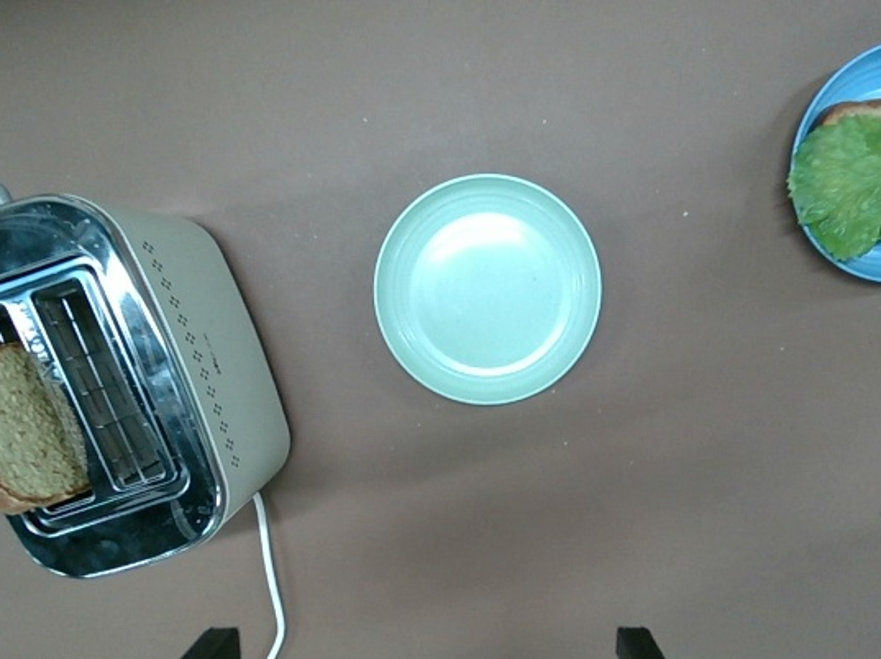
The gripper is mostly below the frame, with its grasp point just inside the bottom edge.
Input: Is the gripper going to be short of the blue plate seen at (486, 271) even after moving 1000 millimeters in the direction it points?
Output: no
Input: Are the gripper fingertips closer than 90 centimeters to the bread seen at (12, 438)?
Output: yes
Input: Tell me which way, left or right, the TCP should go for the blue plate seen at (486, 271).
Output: right
